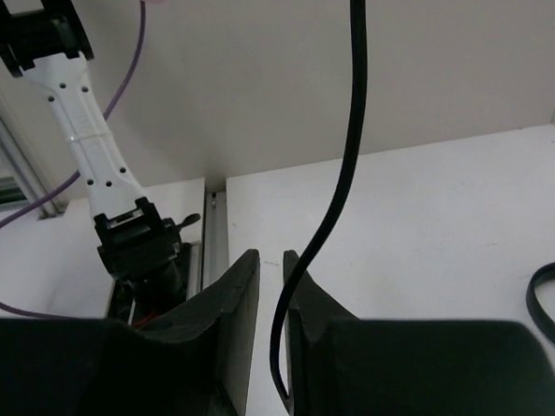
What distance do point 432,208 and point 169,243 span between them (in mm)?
411

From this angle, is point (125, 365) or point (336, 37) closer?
point (125, 365)

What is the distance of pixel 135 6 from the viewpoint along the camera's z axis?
54.3 cm

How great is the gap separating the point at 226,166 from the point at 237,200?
3.43 inches

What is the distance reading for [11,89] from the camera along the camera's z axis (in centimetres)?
59.0

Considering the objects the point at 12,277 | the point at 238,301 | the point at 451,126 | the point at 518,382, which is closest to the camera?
the point at 518,382

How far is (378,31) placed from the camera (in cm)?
61.0

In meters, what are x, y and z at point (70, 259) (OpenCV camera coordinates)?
(-0.333, 0.083, 0.592)

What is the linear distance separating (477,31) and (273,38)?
1.179ft

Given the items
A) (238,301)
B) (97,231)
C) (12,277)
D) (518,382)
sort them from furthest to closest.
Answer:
(12,277) > (97,231) > (238,301) > (518,382)

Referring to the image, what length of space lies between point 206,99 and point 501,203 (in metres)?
0.517

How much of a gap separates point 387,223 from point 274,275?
0.197 metres

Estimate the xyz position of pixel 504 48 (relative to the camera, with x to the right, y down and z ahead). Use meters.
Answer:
(0.413, -0.291, 0.655)

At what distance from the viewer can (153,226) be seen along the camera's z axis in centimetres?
41.3

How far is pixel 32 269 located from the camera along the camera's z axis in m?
0.583

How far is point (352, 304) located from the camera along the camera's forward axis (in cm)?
45.9

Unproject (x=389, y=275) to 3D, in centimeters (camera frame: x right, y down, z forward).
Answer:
(15.0, 9.0, 48.8)

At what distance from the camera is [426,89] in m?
0.682

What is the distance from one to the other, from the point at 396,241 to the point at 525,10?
473mm

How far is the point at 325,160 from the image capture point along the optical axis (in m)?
0.745

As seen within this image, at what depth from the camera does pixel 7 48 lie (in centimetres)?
38.8

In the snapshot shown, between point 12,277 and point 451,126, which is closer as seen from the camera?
point 12,277

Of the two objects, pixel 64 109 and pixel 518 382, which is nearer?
pixel 518 382
